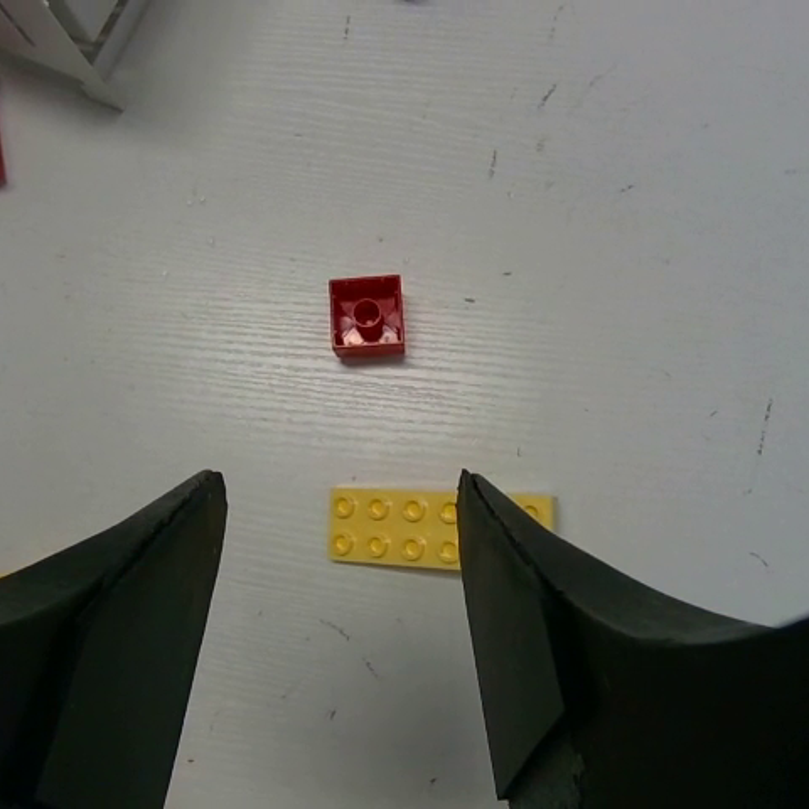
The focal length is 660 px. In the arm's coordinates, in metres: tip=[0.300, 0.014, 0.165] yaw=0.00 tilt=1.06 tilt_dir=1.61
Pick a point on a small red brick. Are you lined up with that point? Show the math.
Small red brick: at (368, 317)
Going straight down, the gripper lands at: (378, 507)
Offset right in the image ~ -0.005 m
Offset up in the image ~ 0.086 m
Image right, in the arm's axes = (cos(yaw), sin(yaw)) = (cos(0.00), sin(0.00)) = (1.000, 0.000)
Image up, in the arm's axes = (-sin(yaw), cos(yaw)) = (0.000, 1.000)
Move = offset right * image right + offset up * image up = -0.005 * (1.000, 0.000) + 0.086 * (0.000, 1.000) = (-0.005, 0.086) m
New position = tip + move = (0.300, 0.014) + (-0.005, 0.086) = (0.295, 0.100) m
Length of the move = sqrt((-0.005)**2 + 0.086**2) = 0.086 m
Lined up (within 0.02 m)? 0.086 >= 0.02, so no
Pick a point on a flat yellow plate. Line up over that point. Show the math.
Flat yellow plate: at (410, 526)
Going straight down, the gripper lands at: (378, 507)
Offset right in the image ~ 0.014 m
Offset up in the image ~ -0.008 m
Image right, in the arm's axes = (cos(yaw), sin(yaw)) = (cos(0.00), sin(0.00)) = (1.000, 0.000)
Image up, in the arm's axes = (-sin(yaw), cos(yaw)) = (0.000, 1.000)
Move = offset right * image right + offset up * image up = 0.014 * (1.000, 0.000) + (-0.008) * (0.000, 1.000) = (0.014, -0.008) m
New position = tip + move = (0.300, 0.014) + (0.014, -0.008) = (0.314, 0.006) m
Length of the move = sqrt(0.014**2 + (-0.008)**2) = 0.016 m
Lined up before the move (within 0.02 m)? 0.016 < 0.02, so yes
